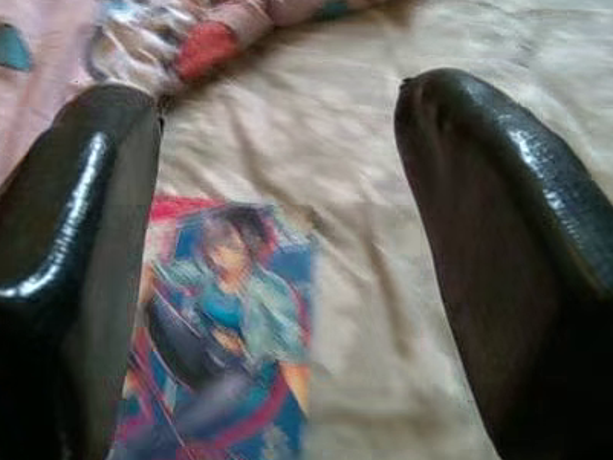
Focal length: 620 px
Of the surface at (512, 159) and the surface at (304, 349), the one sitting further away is the surface at (304, 349).
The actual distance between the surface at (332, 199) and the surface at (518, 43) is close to 330 mm.
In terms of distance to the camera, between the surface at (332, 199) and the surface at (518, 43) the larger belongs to the surface at (518, 43).
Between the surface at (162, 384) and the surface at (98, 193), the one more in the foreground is the surface at (98, 193).
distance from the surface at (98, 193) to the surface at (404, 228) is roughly 402 mm
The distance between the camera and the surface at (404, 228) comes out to 456 mm.
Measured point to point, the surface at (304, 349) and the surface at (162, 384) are 84 mm apart.
